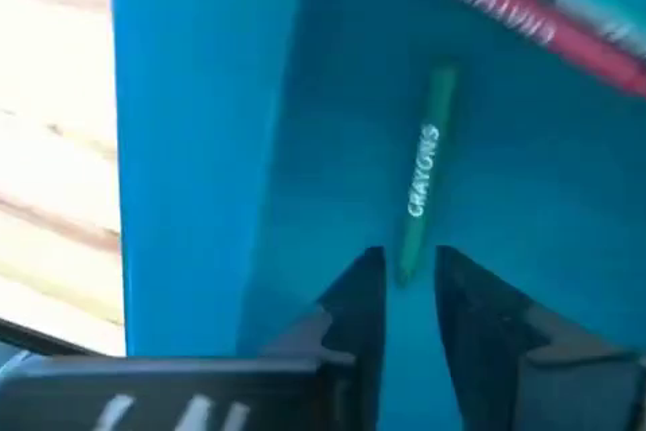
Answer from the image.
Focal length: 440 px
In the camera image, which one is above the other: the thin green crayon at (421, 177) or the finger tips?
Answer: The thin green crayon at (421, 177) appears above the finger tips in the camera image.
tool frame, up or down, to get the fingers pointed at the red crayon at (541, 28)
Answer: Move up.
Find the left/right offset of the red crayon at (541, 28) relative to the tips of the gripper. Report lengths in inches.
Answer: 1.4 in to the right, approximately.
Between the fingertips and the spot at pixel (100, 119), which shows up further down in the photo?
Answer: The fingertips are further down in the photo.
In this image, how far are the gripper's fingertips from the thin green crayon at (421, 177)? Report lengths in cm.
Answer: roughly 4.6 cm
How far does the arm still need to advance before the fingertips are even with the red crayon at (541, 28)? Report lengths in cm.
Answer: The red crayon at (541, 28): 2.9 cm.
